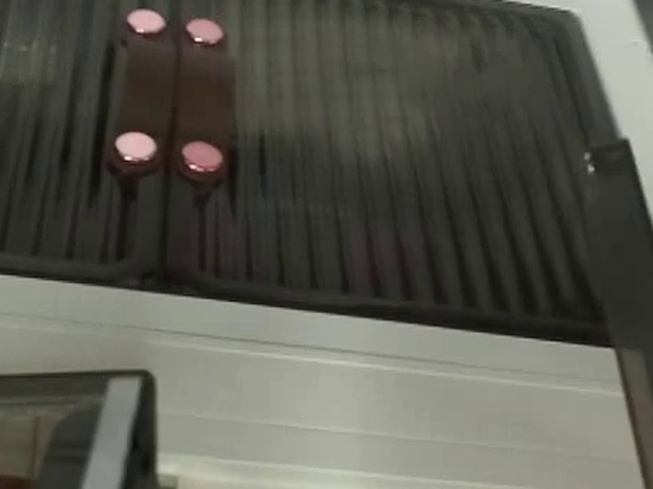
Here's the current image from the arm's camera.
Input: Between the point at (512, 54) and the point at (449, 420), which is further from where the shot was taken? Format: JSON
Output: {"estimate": "point at (512, 54)"}
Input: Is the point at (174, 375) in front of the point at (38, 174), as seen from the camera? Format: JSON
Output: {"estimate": true}
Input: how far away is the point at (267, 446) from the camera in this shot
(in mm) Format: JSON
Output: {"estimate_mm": 293}
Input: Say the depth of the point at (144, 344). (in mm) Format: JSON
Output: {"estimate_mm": 306}
